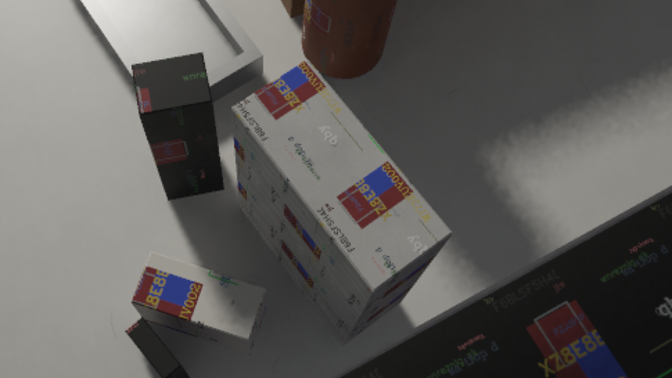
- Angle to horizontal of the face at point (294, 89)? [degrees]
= 0
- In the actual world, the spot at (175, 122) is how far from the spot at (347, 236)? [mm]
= 105
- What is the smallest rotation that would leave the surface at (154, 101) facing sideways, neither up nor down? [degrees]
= 90
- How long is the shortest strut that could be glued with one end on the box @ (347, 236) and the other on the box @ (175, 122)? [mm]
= 14
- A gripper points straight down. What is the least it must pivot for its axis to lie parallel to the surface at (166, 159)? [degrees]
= 0
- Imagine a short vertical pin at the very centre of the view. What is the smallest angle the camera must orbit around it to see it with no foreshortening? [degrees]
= 70
